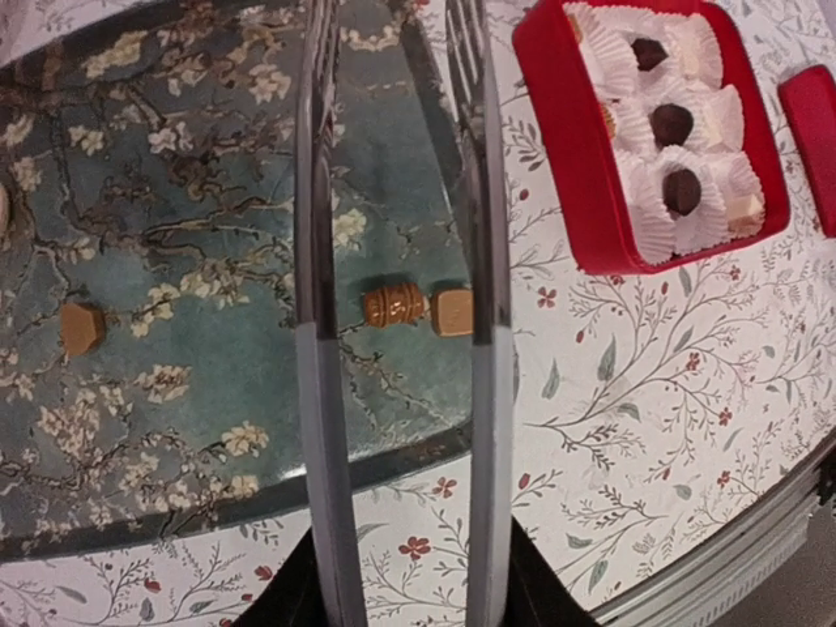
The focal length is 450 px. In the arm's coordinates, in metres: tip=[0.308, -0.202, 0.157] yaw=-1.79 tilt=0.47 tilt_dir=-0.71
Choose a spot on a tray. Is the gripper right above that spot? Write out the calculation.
Tray: pixel (579, 149)
Spot straight below the gripper: (352, 394)
Error right in the image: about 0.123 m
Error up in the image: about 0.136 m
Image right, in the arm's axes = (cos(yaw), sin(yaw)) = (cos(-1.79), sin(-1.79)) = (-0.217, -0.976)
Image up, in the arm's axes = (-sin(yaw), cos(yaw)) = (0.976, -0.217)
Move = error right * image right + error up * image up = 0.123 * (-0.217, -0.976) + 0.136 * (0.976, -0.217) = (0.106, -0.150) m
New position = tip + move = (0.308, -0.202) + (0.106, -0.150) = (0.414, -0.352) m
Length of the move = sqrt(0.106^2 + (-0.150)^2) = 0.184 m
Lined up (within 0.02 m)? 0.184 >= 0.02, so no
